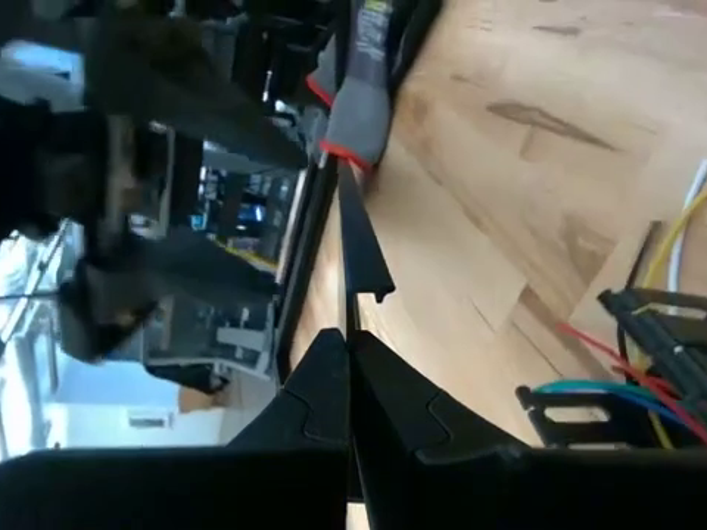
distance camera to point [155, 392]: 3.957 m
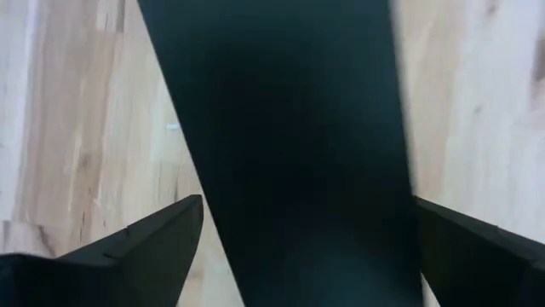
distance camera to point [501, 273]: 0.062 m
